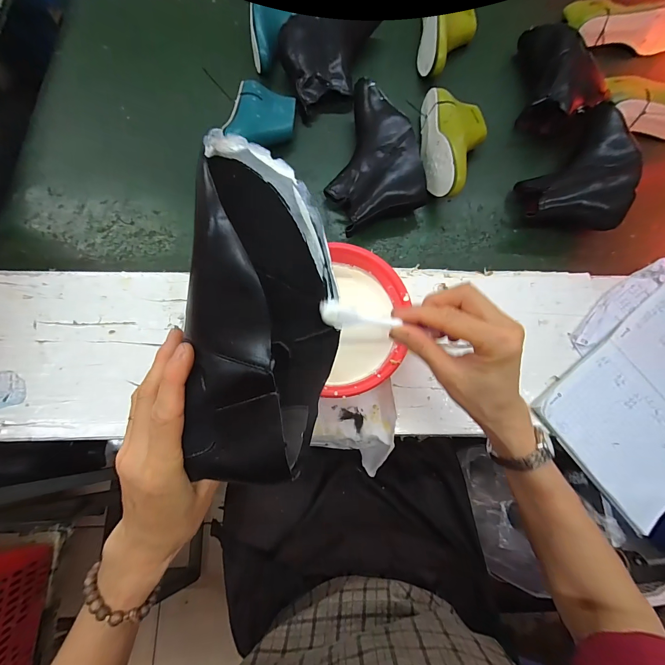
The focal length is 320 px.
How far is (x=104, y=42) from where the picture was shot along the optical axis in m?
0.672

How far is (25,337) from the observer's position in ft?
1.433

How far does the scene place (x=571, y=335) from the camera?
1.553 ft

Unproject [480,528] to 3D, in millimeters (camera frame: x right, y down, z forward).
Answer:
(255, 338, 552)

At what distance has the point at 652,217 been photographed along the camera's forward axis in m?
0.580

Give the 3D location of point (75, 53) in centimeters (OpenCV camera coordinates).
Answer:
(-52.9, -57.3, 65.8)

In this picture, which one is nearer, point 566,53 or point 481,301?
point 481,301

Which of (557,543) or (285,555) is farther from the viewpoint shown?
(285,555)

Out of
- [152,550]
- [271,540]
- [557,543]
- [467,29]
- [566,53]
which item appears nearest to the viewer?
[152,550]

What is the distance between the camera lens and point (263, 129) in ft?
1.776

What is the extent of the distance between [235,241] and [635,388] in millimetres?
564

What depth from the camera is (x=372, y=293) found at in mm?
439

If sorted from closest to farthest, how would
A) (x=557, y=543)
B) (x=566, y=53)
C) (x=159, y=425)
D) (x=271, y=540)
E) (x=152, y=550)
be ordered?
(x=159, y=425) < (x=152, y=550) < (x=557, y=543) < (x=271, y=540) < (x=566, y=53)

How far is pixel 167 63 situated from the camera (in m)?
0.657

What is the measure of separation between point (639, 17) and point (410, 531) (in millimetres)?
1050

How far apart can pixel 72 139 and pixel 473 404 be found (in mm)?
790

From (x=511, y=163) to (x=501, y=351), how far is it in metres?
0.543

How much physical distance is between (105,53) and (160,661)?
1580mm

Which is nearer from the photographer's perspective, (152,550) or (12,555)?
(152,550)

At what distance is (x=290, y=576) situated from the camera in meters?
0.375

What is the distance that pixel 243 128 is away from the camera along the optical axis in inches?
20.48

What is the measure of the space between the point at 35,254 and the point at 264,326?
21.76 inches

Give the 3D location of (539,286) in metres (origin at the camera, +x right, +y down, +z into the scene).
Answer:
(0.319, -0.070, 0.494)
